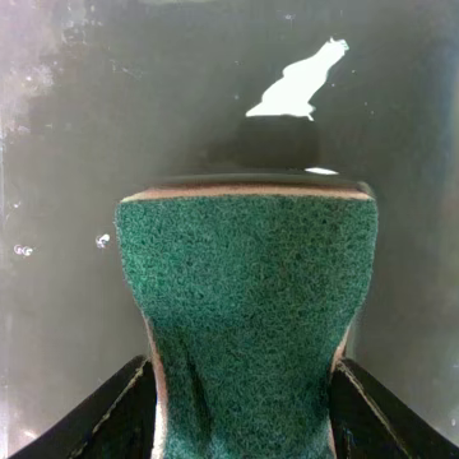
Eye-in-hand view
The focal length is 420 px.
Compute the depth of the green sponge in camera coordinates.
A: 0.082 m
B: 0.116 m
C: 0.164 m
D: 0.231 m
A: 0.082 m
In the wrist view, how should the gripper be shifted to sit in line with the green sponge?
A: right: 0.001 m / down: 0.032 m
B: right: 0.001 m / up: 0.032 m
B: right: 0.001 m / up: 0.032 m
